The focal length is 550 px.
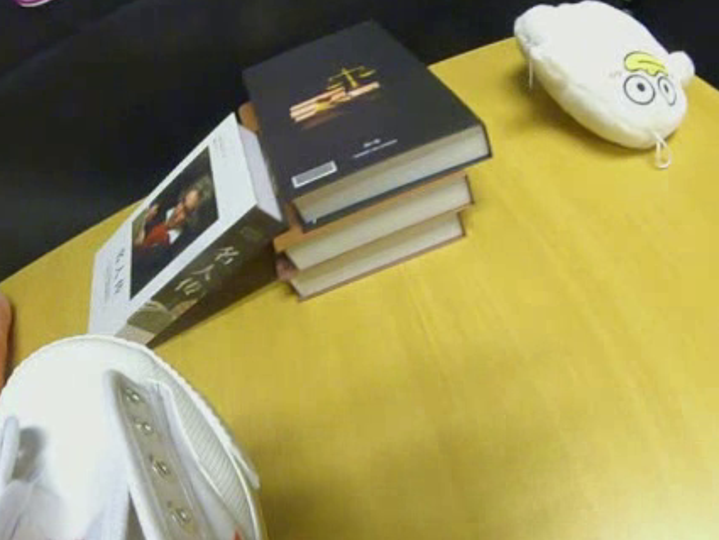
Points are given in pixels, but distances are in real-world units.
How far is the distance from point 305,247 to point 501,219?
18.1cm

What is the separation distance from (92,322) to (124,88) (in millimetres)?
373

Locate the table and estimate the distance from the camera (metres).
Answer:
[640,422], 0.334 metres

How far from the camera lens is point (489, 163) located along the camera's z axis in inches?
21.38

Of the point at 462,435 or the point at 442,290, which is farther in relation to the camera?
the point at 442,290

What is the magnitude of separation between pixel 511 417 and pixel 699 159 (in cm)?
34.8

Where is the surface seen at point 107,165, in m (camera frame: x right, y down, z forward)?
(-0.349, -0.182, 0.722)

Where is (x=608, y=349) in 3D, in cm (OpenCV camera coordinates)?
(18.7, 6.0, 38.0)

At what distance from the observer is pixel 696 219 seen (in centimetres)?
42.4

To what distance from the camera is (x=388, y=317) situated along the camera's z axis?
460 mm

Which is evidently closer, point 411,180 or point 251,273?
point 411,180

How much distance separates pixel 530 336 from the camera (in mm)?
407

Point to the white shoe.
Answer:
(117, 490)

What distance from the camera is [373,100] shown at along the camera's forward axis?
0.469 meters

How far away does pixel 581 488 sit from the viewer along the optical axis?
0.319 meters

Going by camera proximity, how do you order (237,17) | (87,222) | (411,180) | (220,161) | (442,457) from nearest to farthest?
(442,457), (411,180), (220,161), (237,17), (87,222)

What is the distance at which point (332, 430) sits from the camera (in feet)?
1.343

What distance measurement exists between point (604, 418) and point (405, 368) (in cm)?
16.0

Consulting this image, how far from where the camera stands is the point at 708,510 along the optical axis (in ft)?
0.899
